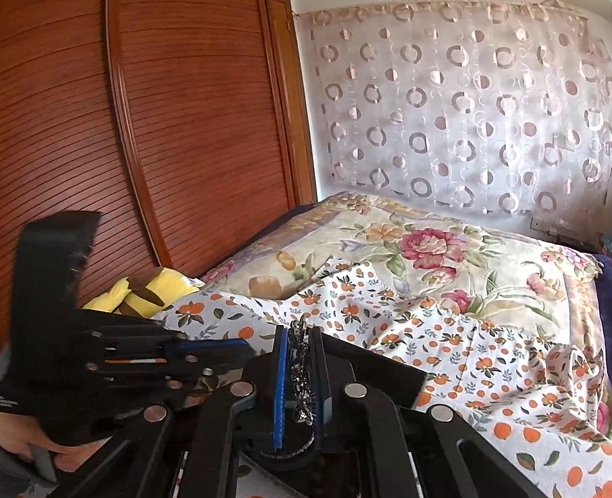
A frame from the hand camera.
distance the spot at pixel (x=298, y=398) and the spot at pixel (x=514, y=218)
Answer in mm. Between the spot at pixel (x=298, y=398) and the spot at pixel (x=514, y=218), the distance is 2005 mm.
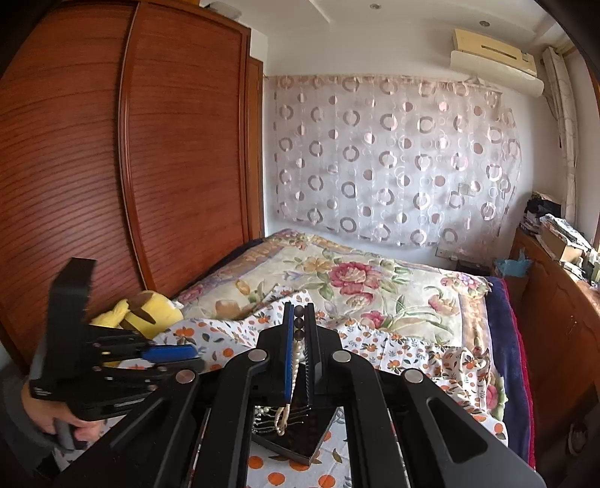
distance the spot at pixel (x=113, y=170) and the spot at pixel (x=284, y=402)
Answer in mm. Between the spot at pixel (x=113, y=170) and the spot at pixel (x=284, y=402), the distance is 940 mm.
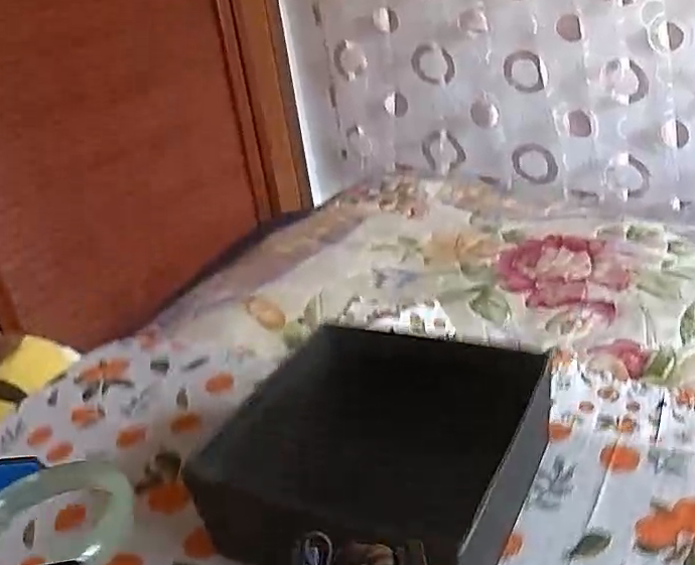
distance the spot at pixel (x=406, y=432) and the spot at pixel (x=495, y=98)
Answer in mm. Between the spot at pixel (x=406, y=432) and the spot at pixel (x=495, y=98), the distance is 1905 mm.
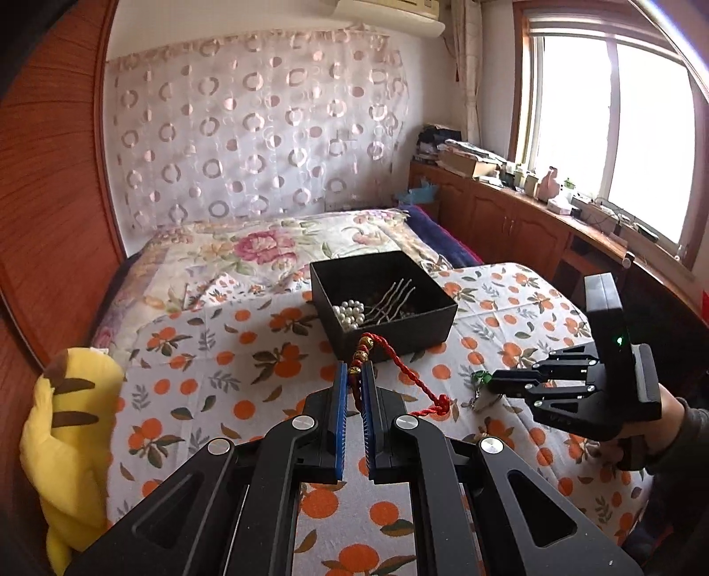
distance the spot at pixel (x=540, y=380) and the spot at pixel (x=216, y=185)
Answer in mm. Between the spot at pixel (x=540, y=380) and the spot at pixel (x=216, y=185), the distance is 2105 mm.
